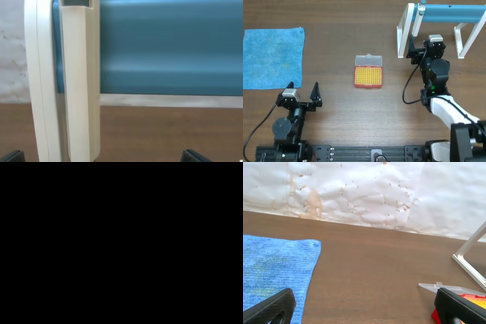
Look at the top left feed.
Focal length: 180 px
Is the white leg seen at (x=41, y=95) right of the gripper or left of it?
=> left
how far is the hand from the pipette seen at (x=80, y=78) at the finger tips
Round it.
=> 5 centimetres
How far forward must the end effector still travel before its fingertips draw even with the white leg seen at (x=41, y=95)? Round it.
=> 5 centimetres
